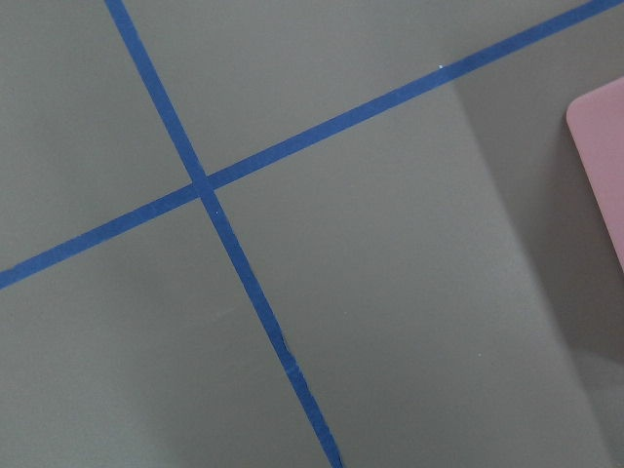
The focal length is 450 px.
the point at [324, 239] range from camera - 310 mm
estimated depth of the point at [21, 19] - 283 mm
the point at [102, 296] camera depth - 301 mm
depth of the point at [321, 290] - 313 mm
